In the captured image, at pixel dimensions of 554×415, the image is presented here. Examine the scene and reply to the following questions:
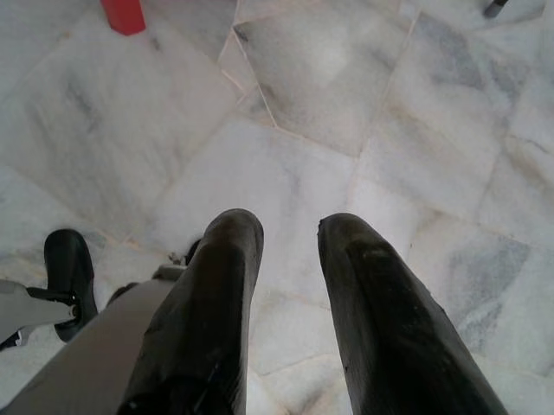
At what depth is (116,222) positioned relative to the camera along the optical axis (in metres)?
0.635

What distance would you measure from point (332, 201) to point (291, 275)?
163 millimetres

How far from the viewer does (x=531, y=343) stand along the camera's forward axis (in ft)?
2.407

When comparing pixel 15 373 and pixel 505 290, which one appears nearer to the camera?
pixel 15 373

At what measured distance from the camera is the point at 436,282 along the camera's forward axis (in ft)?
2.321

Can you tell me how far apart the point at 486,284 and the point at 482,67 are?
0.454m

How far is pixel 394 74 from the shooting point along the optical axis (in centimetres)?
70.4

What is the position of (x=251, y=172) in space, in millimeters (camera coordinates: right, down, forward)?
(-45, -56, 664)

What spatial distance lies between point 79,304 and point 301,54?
601 mm

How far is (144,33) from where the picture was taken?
649 millimetres

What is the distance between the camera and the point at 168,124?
0.650m

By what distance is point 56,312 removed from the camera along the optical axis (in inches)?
19.66

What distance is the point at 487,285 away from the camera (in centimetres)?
72.2

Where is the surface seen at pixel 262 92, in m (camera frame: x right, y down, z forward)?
(-0.024, -0.210, 0.671)

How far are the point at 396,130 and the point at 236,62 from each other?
0.341m

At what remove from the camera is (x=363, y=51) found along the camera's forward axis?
2.291ft

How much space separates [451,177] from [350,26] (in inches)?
14.49

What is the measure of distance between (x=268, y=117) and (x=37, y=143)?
1.372ft

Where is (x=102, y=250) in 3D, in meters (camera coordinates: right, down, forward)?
(-0.311, 0.088, 0.632)

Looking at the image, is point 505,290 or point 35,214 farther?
point 505,290
